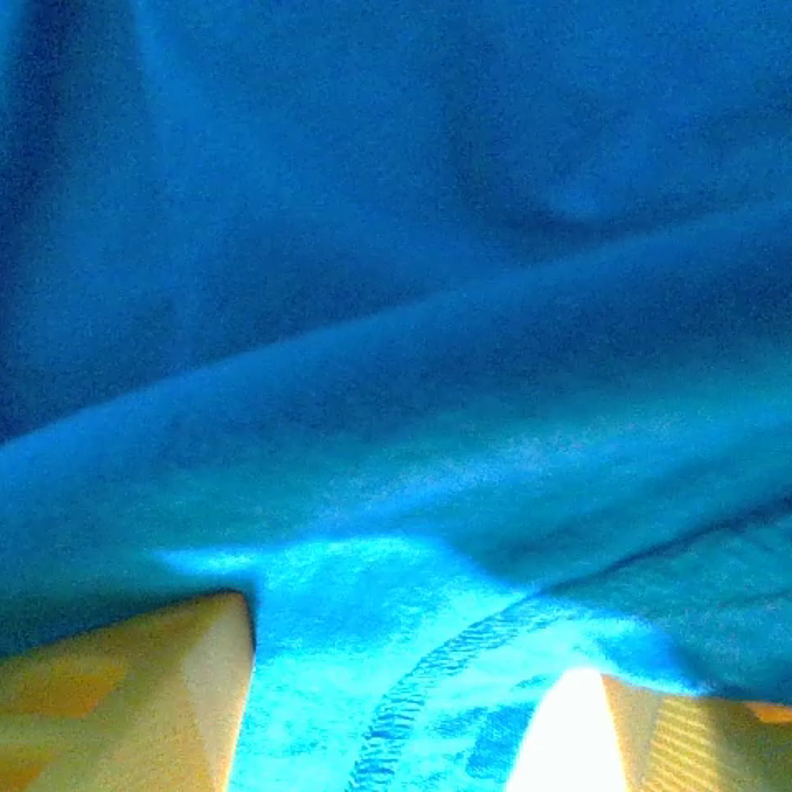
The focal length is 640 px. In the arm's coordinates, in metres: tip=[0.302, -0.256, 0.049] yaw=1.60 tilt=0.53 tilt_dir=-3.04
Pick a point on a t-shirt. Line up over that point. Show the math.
T-shirt: at (429, 693)
Where the gripper would land: (422, 631)
Offset right in the picture ~ 0.002 m
Offset up in the picture ~ -0.006 m
Picture right, in the arm's axes = (cos(yaw), sin(yaw)) = (cos(1.60), sin(1.60)) = (-0.029, 1.000)
Picture up, in the arm's axes = (-sin(yaw), cos(yaw)) = (-1.000, -0.029)
Move = offset right * picture right + offset up * picture up = 0.002 * (-0.029, 1.000) + (-0.006) * (-1.000, -0.029) = (0.006, 0.002) m
New position = tip + move = (0.302, -0.256) + (0.006, 0.002) = (0.308, -0.254) m
Distance to move = sqrt(0.006**2 + 0.002**2) = 0.006 m
Lined up before the move (within 0.02 m)? 0.006 < 0.02, so yes
